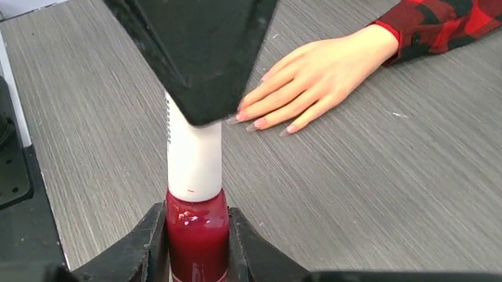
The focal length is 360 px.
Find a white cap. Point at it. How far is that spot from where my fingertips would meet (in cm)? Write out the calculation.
Where the fingertips would meet: at (199, 217), depth ≈ 14.9 cm
White cap: at (194, 160), depth ≈ 10.0 cm
Forward = object depth - fingertip depth = 10.0 - 14.9 = -4.9 cm
Right of the fingertips ≈ -0.1 cm
Down from the fingertips ≈ -2.2 cm
Straight-line distance = √(forward² + right² + down²) = √((-4.9)² + (-0.1)² + (-2.2)²) = 5.4 cm
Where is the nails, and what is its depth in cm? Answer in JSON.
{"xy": [259, 124], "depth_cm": 38.9}
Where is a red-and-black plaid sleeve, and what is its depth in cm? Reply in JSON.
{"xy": [437, 6], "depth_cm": 41.3}
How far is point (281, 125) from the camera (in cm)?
39.7
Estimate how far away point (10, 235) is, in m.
0.345
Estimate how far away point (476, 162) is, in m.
0.355
